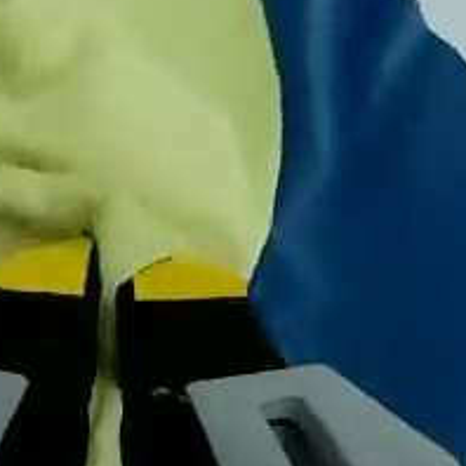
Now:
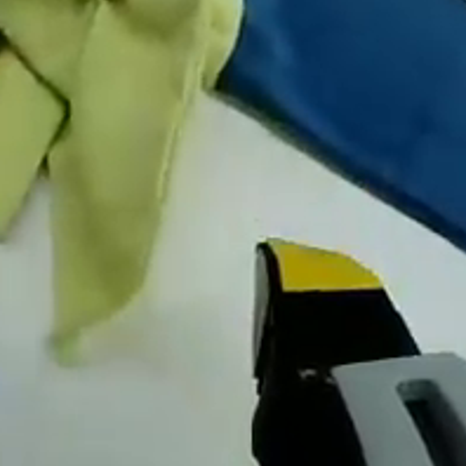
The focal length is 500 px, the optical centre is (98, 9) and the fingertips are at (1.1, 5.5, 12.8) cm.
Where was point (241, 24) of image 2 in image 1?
[262, 252]
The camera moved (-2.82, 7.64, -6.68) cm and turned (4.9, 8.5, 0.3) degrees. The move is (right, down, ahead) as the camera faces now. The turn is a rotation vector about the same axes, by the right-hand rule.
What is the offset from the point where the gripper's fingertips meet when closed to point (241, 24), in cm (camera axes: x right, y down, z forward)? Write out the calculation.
Same point in image 1: (262, 252)
Lens distortion: significant, but it mostly cancels in the depth
With the camera's turn undone = (262, 252) rotated by (-4.9, -8.5, -0.3) degrees = (190, 296)
Disparity in y = 296 - 24 = 272 px
Pixels from centre = 296 - 9 = 287 px
Depth = (focal length · move down - pixels from centre · move ahead) / disparity = (500 · 7.64 - 287 · (-6.68)) / 272 = (3820 - (-1917.16)) / 272 = 5737.16 / 272 = 21.1 cm
Right of the camera ≈ 6.2 cm
Down from the camera ≈ 0.7 cm
From the fingertips = (right, down, depth) - fingertips = (6.2, 0.7, 21.1) - (1.1, 5.5, 12.8) = (5.1, -4.8, 8.3) cm
Is that point where the fingertips would close? no
